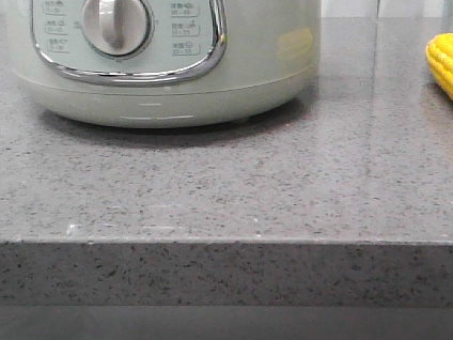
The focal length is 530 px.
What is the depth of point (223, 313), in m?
0.293
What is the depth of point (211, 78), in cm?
33.5
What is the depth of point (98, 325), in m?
0.296
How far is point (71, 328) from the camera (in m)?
0.297
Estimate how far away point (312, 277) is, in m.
0.259
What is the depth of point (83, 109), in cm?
34.4
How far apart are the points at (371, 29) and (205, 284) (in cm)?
66.6
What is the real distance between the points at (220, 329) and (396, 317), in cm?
9.9
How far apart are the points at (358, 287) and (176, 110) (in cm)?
16.1
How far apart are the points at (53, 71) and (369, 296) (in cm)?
24.2
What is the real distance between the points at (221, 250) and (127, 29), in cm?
14.4
